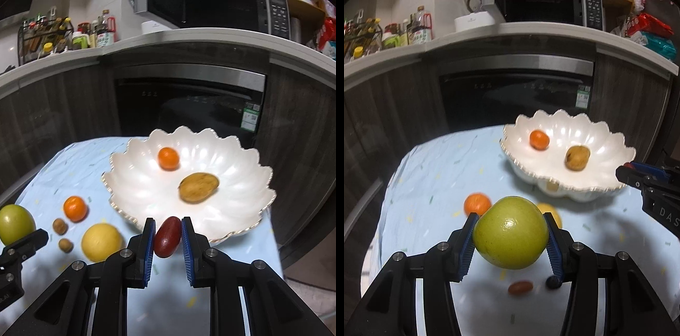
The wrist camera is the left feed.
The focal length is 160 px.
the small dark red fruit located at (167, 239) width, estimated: 2cm.
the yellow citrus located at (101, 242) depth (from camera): 17cm.
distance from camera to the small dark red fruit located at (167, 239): 10cm.
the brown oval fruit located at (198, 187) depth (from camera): 25cm.
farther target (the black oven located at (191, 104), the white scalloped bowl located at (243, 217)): The black oven.
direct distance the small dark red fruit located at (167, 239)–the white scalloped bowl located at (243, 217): 17cm.
